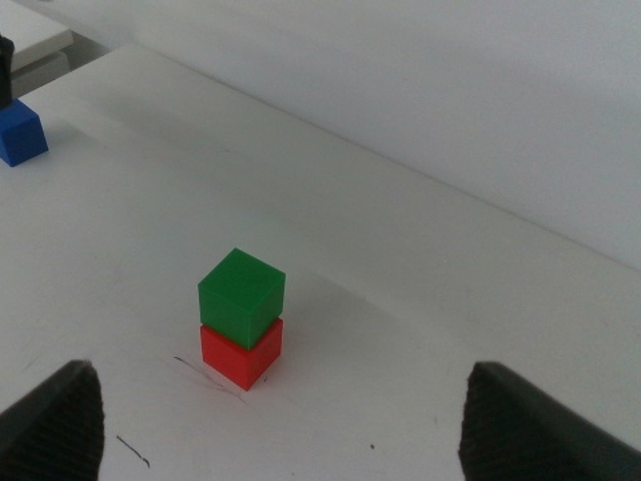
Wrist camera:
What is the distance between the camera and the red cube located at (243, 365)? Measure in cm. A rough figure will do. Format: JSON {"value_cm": 49}
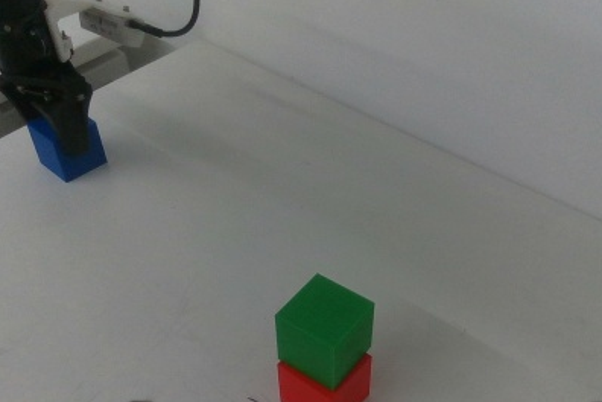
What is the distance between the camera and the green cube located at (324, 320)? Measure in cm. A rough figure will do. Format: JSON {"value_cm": 45}
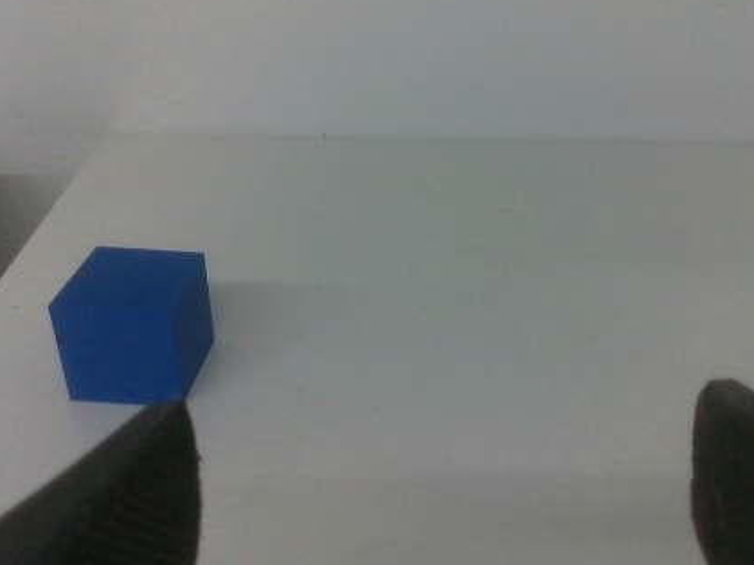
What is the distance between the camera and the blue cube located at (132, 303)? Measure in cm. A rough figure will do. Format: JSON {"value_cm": 34}
